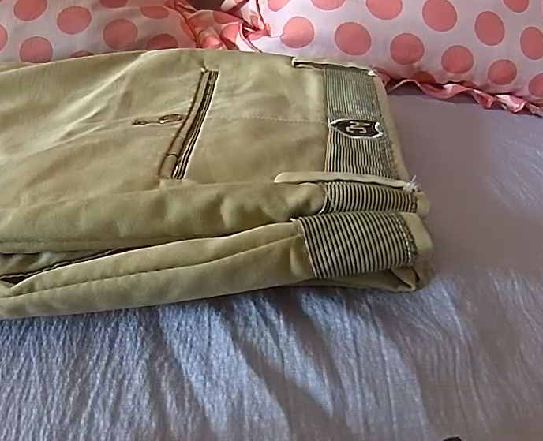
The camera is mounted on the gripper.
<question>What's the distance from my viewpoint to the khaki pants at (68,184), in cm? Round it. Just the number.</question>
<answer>18</answer>
